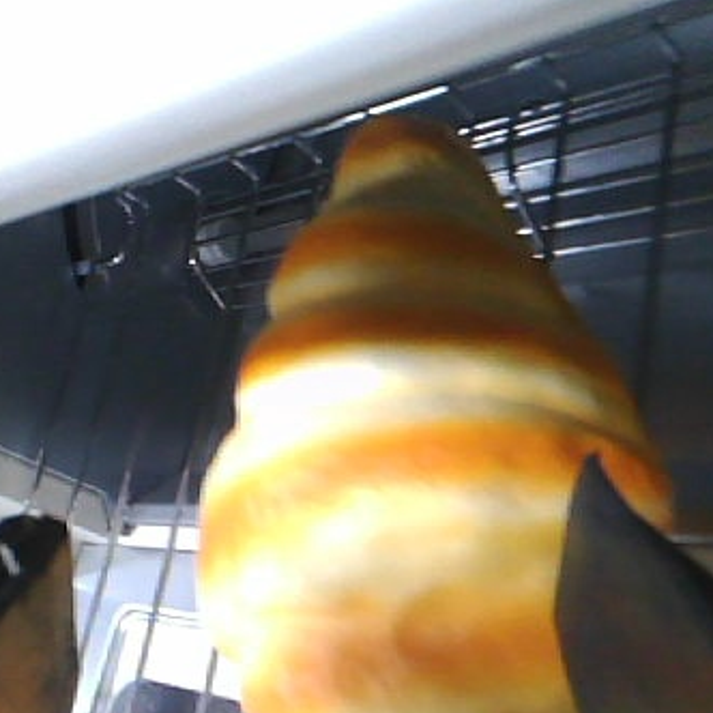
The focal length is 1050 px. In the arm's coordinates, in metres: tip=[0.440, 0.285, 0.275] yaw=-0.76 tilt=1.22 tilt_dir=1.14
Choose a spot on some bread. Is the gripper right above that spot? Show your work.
Bread: pixel (430, 396)
Spot straight below the gripper: (526, 692)
Gap right in the picture ≈ 0.004 m
Gap up in the picture ≈ 0.035 m
Picture right, in the arm's axes = (cos(yaw), sin(yaw)) = (cos(-0.76), sin(-0.76)) = (0.725, -0.689)
Picture up, in the arm's axes = (-sin(yaw), cos(yaw)) = (0.689, 0.725)
Move = gap right × picture right + gap up × picture up = 0.004 × (0.725, -0.689) + 0.035 × (0.689, 0.725) = (0.027, 0.023) m
Target = tip + move = (0.440, 0.285) + (0.027, 0.023) = (0.467, 0.308) m
Length of the move = √(0.027² + 0.023²) = 0.035 m
Lined up (within 0.02 m)? 0.035 ≥ 0.02, so no
